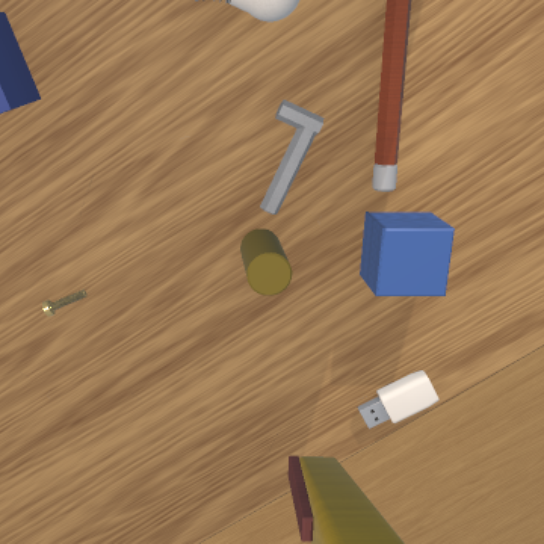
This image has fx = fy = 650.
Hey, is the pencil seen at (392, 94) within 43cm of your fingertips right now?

Yes

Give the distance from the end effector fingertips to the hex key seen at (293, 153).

18.8cm, roughly.

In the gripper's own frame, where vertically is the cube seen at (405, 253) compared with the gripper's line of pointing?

A correction of 0.4cm up.

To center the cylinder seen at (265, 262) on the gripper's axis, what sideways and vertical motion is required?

Shift it 4.3cm to the right and 0.3cm up.

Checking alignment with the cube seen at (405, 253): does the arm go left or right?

I'm going with right.

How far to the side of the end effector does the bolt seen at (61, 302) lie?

It comes to 4.9cm to the left.

